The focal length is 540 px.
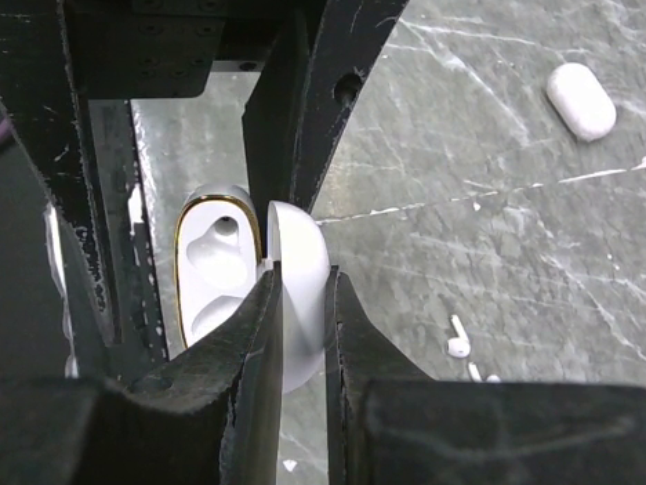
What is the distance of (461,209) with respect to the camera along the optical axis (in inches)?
17.15

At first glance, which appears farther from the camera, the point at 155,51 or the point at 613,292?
the point at 613,292

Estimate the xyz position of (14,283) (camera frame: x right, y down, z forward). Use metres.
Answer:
(-0.220, 0.029, 0.386)

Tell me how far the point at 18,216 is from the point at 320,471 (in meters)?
0.288

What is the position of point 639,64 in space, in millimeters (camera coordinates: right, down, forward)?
(278, -157, 466)

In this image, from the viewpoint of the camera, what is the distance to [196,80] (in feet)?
0.561

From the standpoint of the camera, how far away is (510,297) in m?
0.435

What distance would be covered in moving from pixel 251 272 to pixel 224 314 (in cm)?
1.3

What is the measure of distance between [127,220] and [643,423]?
0.406m

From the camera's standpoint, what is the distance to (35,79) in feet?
0.360

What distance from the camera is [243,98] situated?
421 millimetres

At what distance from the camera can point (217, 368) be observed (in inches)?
3.31

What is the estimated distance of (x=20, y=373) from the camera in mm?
383

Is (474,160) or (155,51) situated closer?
(155,51)

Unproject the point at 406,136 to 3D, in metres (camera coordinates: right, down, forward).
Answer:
(0.067, -0.086, 0.434)

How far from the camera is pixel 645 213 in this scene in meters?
0.455

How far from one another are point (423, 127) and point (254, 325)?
1.188 ft

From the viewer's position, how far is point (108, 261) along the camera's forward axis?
146 millimetres

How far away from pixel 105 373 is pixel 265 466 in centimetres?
32.8

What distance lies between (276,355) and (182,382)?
4.2 centimetres

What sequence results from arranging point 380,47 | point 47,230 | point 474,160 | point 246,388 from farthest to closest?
point 474,160 → point 47,230 → point 380,47 → point 246,388

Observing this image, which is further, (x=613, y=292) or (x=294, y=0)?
(x=613, y=292)

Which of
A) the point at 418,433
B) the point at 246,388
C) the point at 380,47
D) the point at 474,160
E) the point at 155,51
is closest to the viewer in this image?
the point at 418,433
